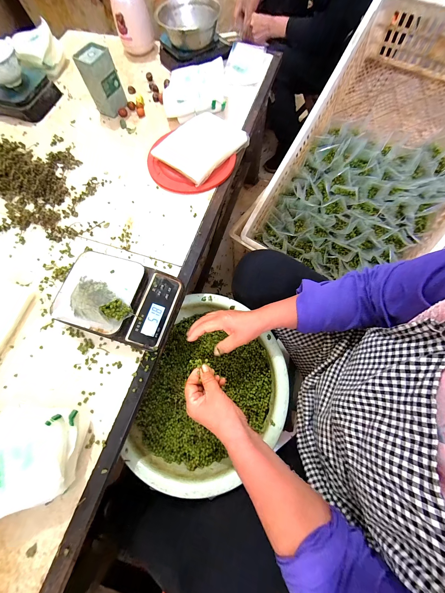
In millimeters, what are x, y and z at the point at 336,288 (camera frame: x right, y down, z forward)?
(205, -14, 382)

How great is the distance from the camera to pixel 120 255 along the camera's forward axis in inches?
18.98

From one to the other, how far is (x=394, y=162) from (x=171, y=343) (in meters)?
0.753

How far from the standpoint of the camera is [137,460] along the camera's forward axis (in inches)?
16.35

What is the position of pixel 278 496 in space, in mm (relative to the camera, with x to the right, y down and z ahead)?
(71, 255, 270)

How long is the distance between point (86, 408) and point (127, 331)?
15.4cm

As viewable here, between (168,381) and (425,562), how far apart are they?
44.1cm

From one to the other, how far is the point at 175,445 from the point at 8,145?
935mm

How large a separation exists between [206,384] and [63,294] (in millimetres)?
315

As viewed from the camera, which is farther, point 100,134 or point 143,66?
point 143,66

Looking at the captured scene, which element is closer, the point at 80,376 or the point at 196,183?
the point at 80,376

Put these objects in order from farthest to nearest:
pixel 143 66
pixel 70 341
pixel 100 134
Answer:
pixel 143 66 > pixel 100 134 > pixel 70 341

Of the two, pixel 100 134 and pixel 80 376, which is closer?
pixel 80 376

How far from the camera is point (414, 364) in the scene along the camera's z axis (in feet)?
0.715

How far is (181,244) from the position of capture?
48.5 centimetres

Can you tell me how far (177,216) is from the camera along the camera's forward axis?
1.666 feet

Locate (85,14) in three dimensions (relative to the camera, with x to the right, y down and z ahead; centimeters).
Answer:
(-74.8, -153.9, 115.6)

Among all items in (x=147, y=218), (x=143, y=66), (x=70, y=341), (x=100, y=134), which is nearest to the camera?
(x=70, y=341)

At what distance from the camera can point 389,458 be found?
208mm

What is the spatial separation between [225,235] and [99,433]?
0.880 metres

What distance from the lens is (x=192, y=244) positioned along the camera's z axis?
1.593 feet

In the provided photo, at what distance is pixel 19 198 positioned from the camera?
0.544m

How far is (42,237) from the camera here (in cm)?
50.9
